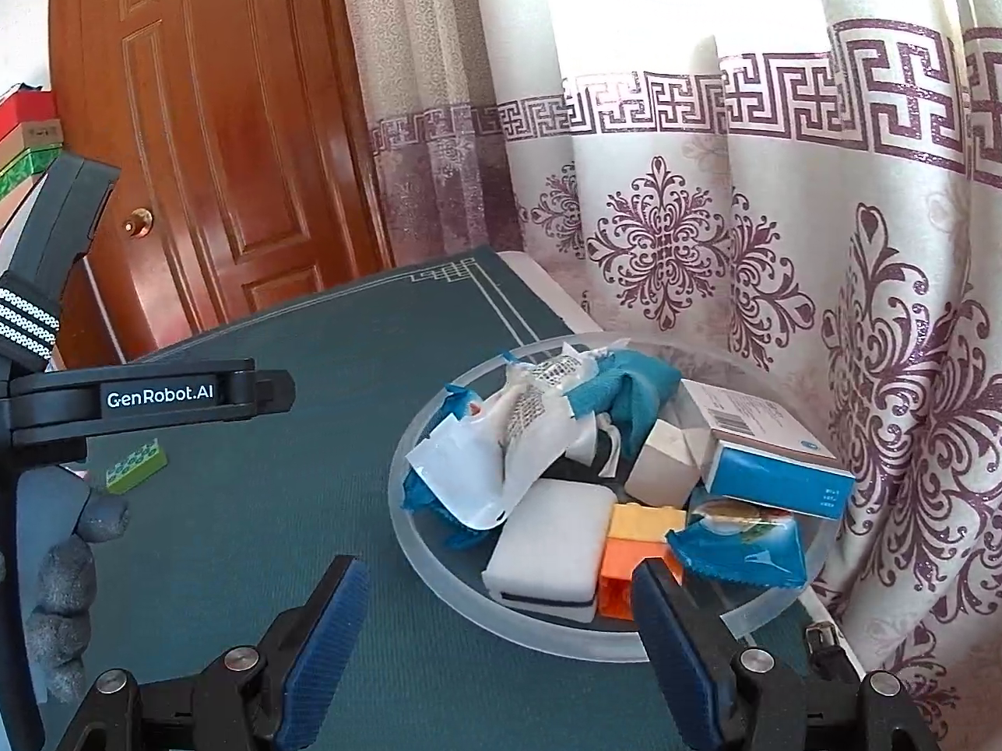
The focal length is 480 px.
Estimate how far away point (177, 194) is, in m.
0.816
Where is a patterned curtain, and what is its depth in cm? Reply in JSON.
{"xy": [885, 299], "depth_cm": 12.3}
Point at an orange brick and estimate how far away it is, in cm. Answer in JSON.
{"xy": [640, 531], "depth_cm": 18.5}
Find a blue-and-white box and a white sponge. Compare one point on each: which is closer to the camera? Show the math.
Blue-and-white box: at (776, 470), depth ≈ 15.4 cm
White sponge: at (550, 548), depth ≈ 18.9 cm
Depths: 15.4 < 18.9
Answer: blue-and-white box
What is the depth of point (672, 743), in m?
0.141
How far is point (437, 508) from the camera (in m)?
0.209
